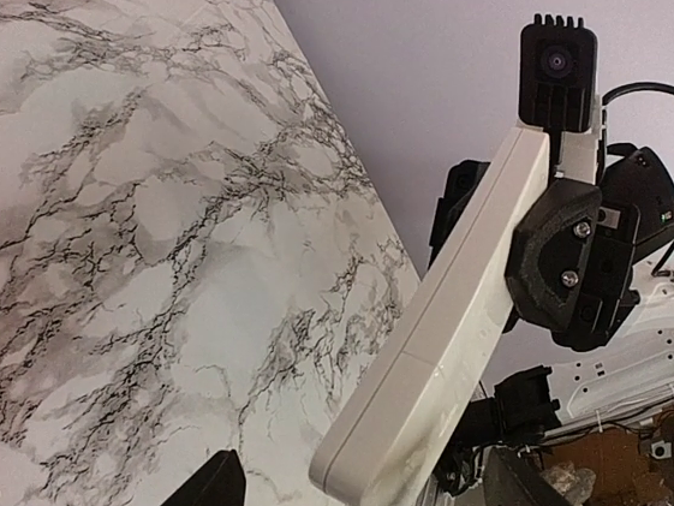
[request] Estimate the distance from the camera to the black clamp seen at column 568, row 267.
[reply] 14.9 centimetres
[request] Determine the distance from the black clamp seen at column 568, row 267 to pixel column 609, row 350.
[reply] 33.0 centimetres
[request] Of pixel column 227, row 295 and pixel column 609, row 350, which lies nearer to the camera?
[reply] pixel column 227, row 295
[request] At what distance from the camera does pixel column 197, row 438 appear?
[reply] 20.1 centimetres
[request] Let me check the distance from pixel column 601, row 292 to pixel column 227, row 295.
[reply] 22.4 centimetres
